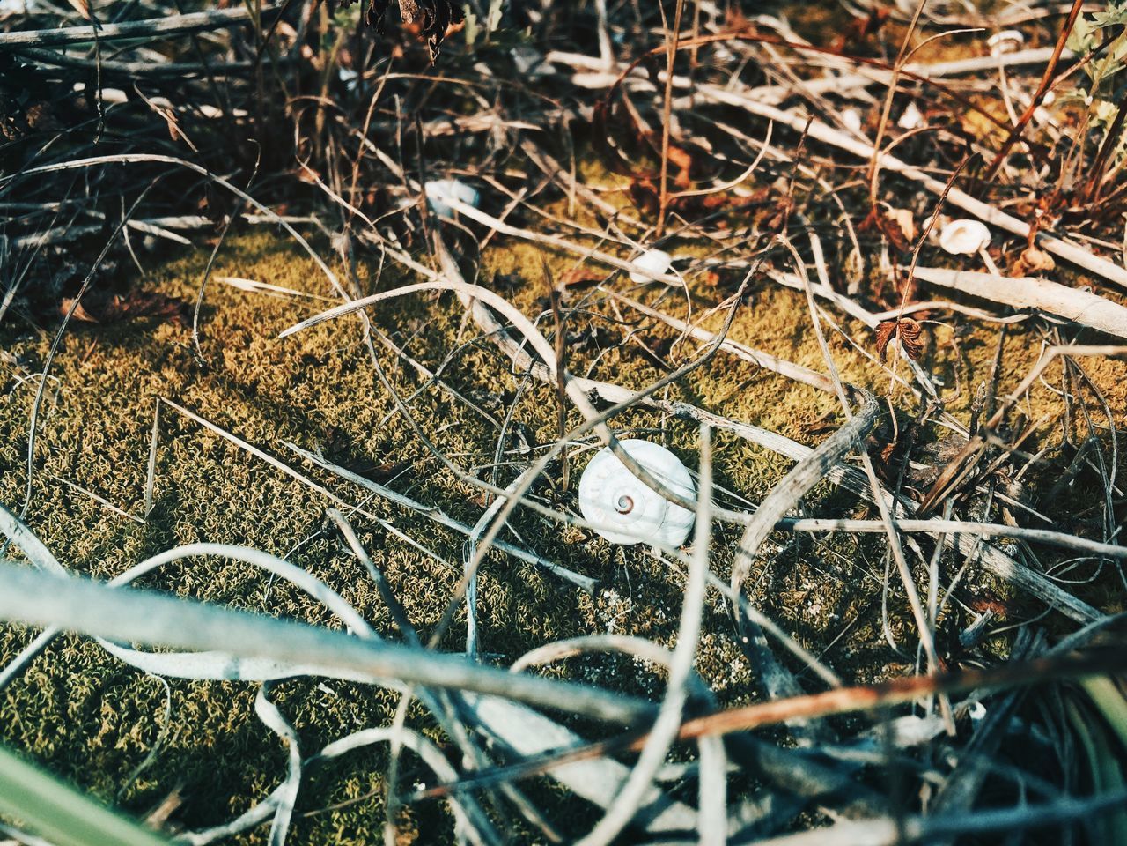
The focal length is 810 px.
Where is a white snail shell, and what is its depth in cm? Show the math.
Position in the image: (636, 498)
Edge pixels: (583, 475), (693, 519)
Apparent size = √((693 - 583)² + (519 - 475)²) = 118 px
Physical size ≈ 1.6 cm
Distance from the camera = focal length × physical size / apparent size = 810 × 1.6 / 118 = 11.0 cm
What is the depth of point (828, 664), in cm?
10.4
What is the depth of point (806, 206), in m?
0.150
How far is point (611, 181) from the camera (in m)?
0.160
